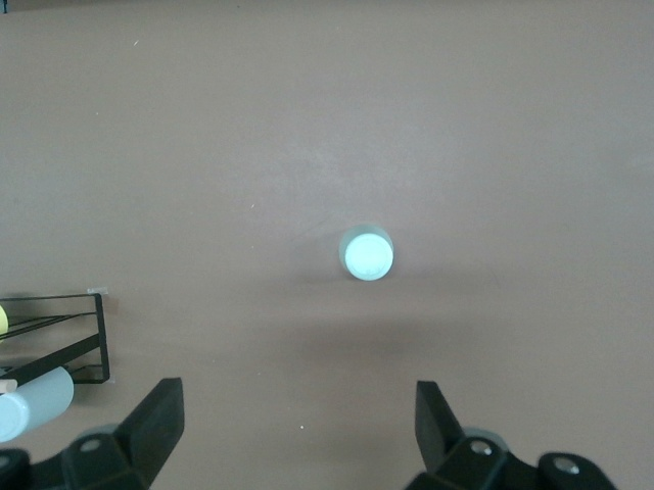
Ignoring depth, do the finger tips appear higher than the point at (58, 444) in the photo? yes
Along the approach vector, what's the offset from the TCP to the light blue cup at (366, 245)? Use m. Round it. 0.30m
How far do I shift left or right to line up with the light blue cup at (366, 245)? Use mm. right: 56mm
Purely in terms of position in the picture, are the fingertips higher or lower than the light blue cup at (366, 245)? lower
